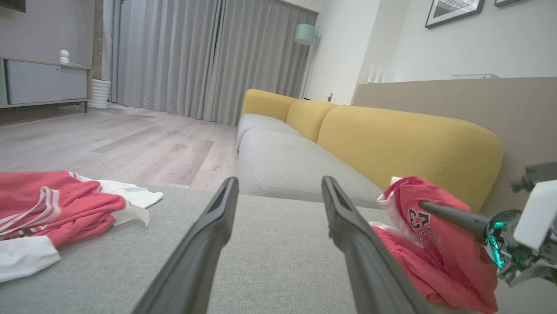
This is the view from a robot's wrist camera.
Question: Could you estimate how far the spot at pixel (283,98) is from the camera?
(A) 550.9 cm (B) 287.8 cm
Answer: B

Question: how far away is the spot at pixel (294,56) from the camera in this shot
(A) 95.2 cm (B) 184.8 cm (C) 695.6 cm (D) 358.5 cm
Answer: D

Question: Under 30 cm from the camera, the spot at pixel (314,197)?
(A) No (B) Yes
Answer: A

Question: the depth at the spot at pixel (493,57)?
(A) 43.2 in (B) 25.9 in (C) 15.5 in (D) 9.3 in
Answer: A

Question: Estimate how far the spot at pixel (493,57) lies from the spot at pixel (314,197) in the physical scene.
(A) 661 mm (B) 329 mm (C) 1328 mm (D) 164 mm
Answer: C

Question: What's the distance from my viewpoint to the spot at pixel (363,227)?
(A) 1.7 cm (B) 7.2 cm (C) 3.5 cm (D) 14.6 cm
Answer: B

